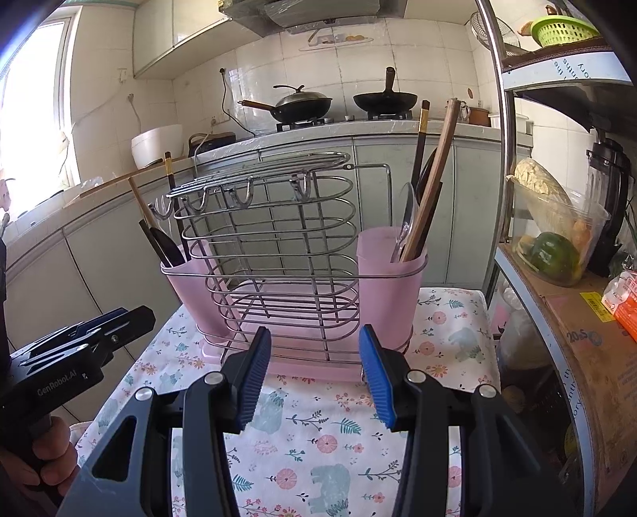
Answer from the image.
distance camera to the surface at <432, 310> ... 12.9 in
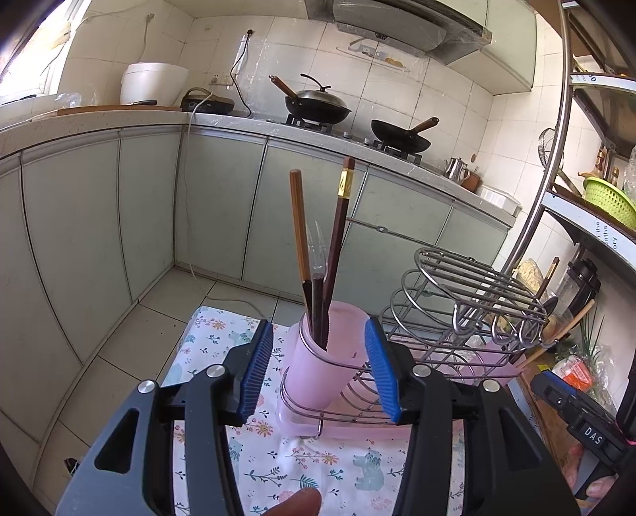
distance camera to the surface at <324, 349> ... 7.1 in
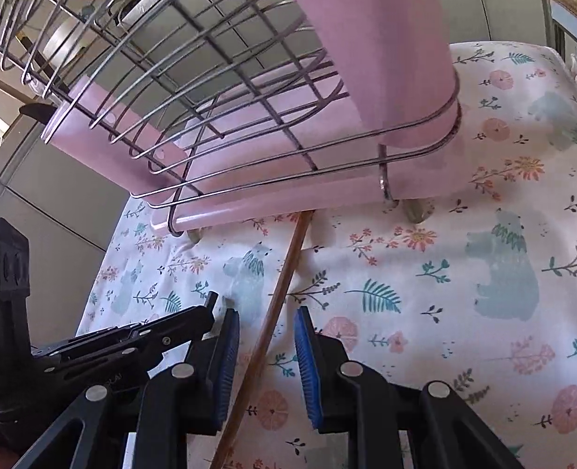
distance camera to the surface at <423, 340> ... 4.9 in
